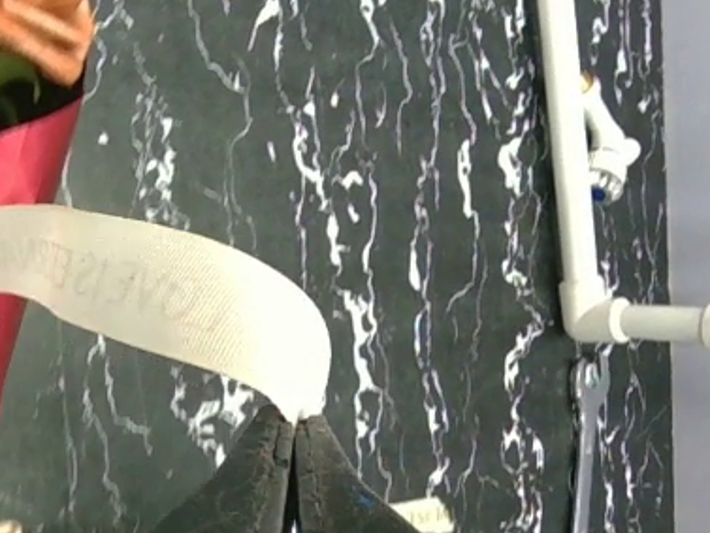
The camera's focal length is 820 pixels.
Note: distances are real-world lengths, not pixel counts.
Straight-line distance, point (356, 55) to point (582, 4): 10.5 inches.
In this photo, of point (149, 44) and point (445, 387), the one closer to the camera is point (149, 44).
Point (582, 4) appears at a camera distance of 27.1 inches.
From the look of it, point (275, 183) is 18.3 inches from the camera.
